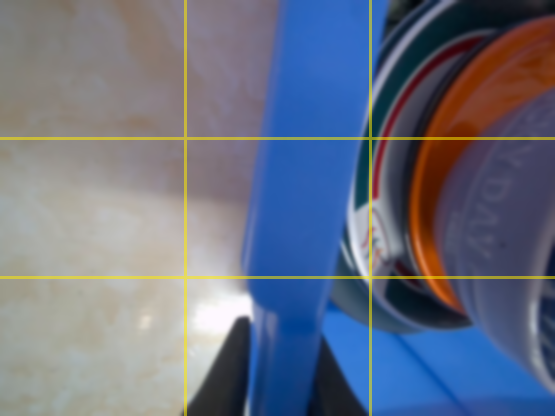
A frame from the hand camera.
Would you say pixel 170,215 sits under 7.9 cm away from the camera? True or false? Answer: False
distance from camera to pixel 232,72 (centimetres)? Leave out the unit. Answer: 12
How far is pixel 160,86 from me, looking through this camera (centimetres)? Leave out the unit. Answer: 12
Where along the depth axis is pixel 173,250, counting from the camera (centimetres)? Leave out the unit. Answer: 14
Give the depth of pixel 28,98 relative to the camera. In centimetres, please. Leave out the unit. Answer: 10
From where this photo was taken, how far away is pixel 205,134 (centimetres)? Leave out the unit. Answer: 13
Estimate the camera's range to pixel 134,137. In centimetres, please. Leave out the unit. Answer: 12
